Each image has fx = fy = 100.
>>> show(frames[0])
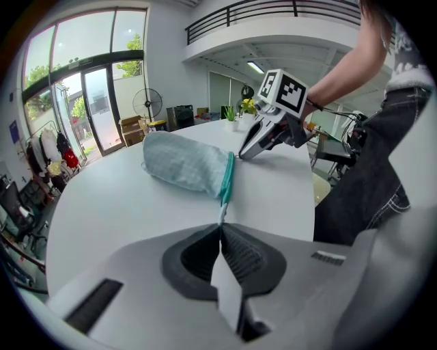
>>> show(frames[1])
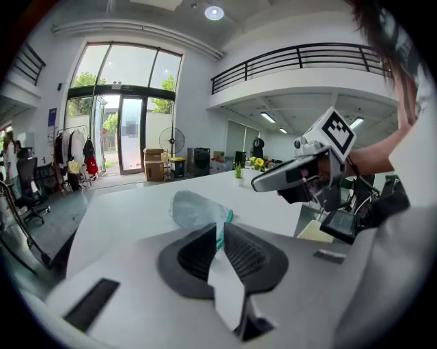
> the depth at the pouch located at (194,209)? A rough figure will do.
approximately 27 cm
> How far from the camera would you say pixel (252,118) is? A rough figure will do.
approximately 467 cm
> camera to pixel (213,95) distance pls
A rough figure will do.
approximately 305 cm
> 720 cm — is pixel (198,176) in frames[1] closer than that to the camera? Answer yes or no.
yes
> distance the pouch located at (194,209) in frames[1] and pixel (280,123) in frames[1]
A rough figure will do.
approximately 578 cm
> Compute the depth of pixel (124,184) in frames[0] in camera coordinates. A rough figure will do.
approximately 17 cm
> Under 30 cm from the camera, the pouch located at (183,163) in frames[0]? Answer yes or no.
yes
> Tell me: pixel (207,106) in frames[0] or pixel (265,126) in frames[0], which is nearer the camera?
pixel (265,126) in frames[0]
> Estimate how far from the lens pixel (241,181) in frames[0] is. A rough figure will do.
approximately 19 cm
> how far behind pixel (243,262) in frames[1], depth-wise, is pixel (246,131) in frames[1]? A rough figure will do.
approximately 505 cm
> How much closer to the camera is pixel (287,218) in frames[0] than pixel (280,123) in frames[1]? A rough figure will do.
426 cm
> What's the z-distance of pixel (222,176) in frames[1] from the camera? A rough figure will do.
approximately 73 cm
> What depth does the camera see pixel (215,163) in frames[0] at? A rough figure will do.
approximately 20 cm
